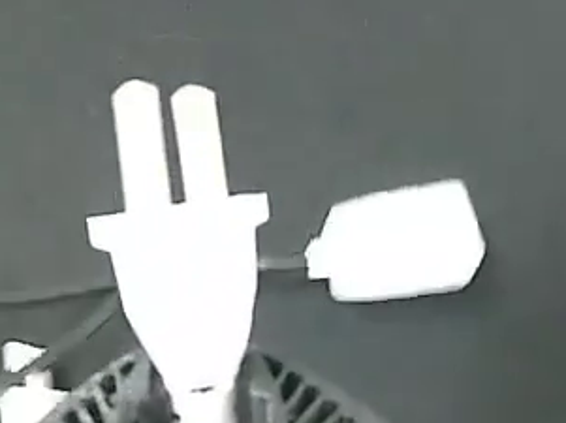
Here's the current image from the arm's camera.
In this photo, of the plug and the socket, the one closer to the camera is the plug.
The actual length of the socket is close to 6.0 cm.
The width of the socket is 3.7 cm.
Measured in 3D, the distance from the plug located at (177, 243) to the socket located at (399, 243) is 18.4 cm.
